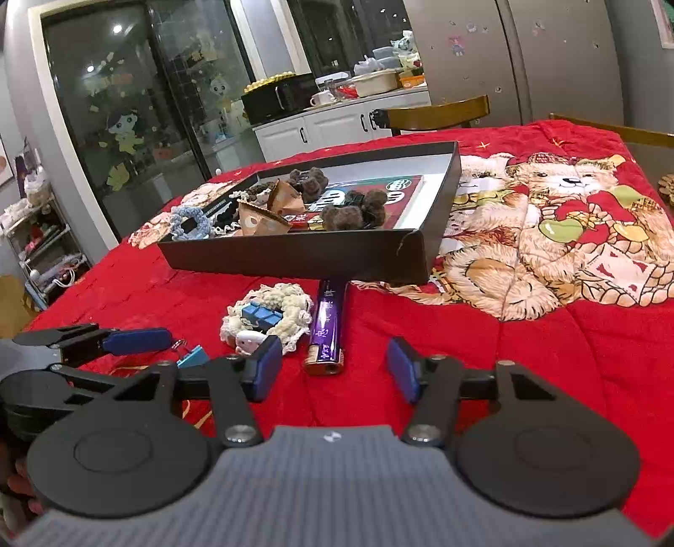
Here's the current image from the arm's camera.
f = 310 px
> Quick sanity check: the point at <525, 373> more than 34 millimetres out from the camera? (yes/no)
yes
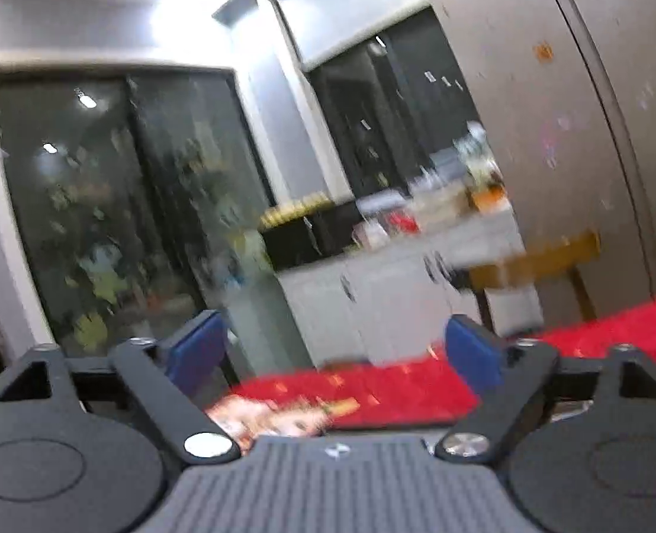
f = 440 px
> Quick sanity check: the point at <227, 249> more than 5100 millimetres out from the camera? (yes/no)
no
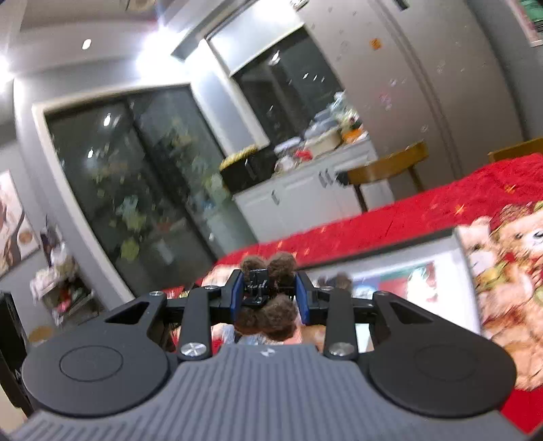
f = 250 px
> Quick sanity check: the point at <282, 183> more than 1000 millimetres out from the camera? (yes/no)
yes
